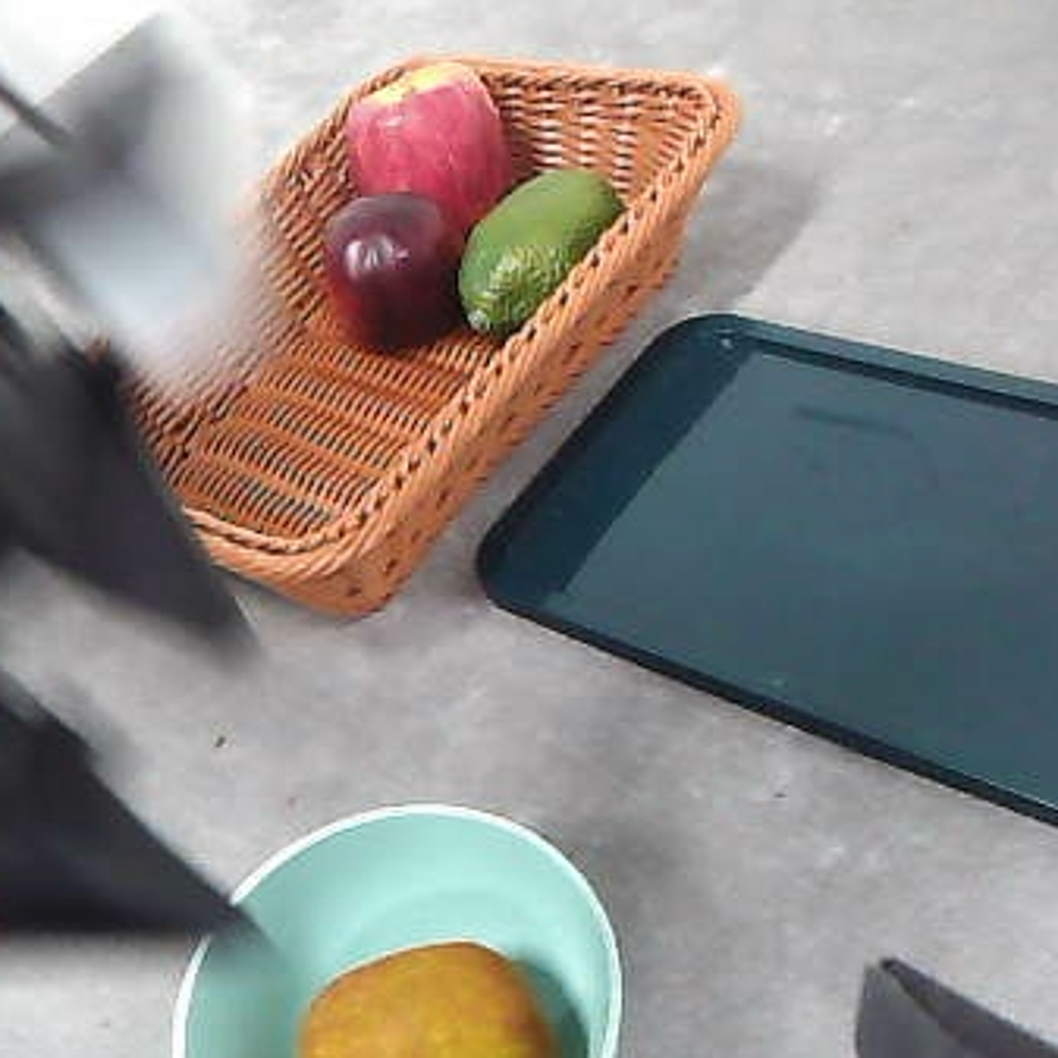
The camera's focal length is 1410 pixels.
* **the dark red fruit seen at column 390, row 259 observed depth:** 56.7 centimetres
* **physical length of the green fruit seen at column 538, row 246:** 7.5 centimetres
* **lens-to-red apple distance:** 59.8 centimetres
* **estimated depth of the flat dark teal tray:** 45.9 centimetres
